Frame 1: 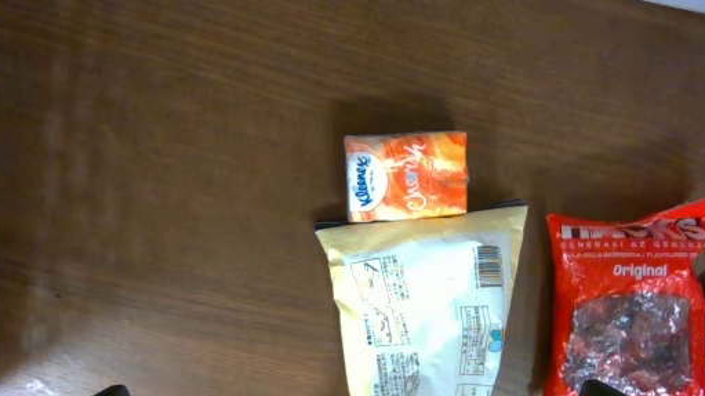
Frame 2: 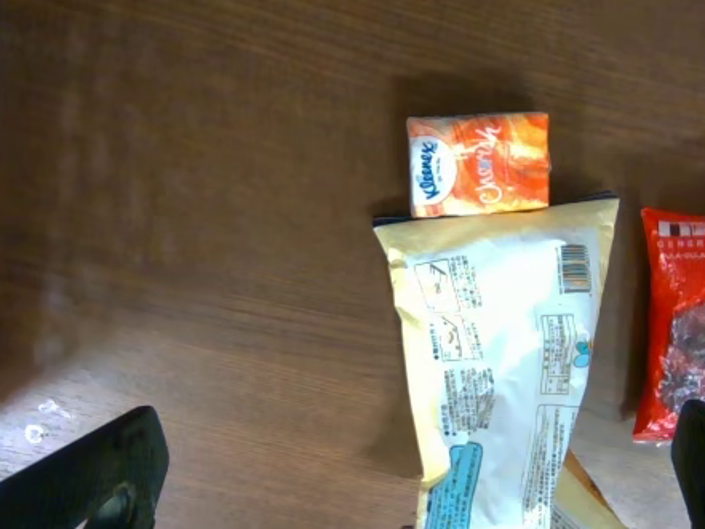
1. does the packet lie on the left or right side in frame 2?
right
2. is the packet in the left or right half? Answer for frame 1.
right
